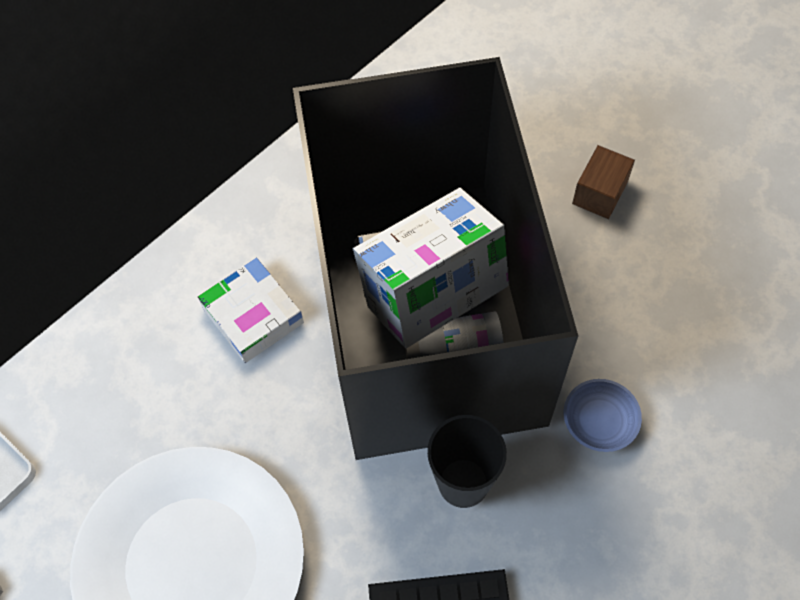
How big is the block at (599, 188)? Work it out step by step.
Physical size ~ 7.1 cm
Edge pixels: (590, 211), (615, 152)
Apparent size = sqrt((615 - 590)**2 + (211 - 152)**2) = 64 px
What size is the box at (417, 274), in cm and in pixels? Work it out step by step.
Physical size ~ 14.8 cm
Edge pixels: (367, 306), (501, 224)
Apparent size = sqrt((501 - 367)**2 + (306 - 224)**2) = 157 px
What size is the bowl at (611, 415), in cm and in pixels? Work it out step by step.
Physical size ~ 7.7 cm
Edge pixels: (564, 415), (641, 415)
Apparent size = 641 - 564 = 77 px
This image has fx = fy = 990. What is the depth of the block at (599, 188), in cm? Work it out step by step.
Depth = focal length * physical size / apparent size = 990 * 7.1 / 64 = 109.8 cm
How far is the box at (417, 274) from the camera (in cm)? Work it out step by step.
Depth = focal length * physical size / apparent size = 990 * 14.8 / 157 = 93.3 cm
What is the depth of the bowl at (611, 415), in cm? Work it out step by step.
Depth = focal length * physical size / apparent size = 990 * 7.7 / 77 = 99.0 cm
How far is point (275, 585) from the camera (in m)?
0.931
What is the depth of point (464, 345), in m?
1.008
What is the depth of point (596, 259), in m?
1.097
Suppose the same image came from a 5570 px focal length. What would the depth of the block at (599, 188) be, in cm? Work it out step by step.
Depth = focal length * physical size / apparent size = 5570 * 7.1 / 64 = 617.9 cm
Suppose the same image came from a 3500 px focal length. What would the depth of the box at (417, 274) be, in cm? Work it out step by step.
Depth = focal length * physical size / apparent size = 3500 * 14.8 / 157 = 329.9 cm
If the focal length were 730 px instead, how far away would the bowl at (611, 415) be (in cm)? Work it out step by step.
Depth = focal length * physical size / apparent size = 730 * 7.7 / 77 = 73.0 cm
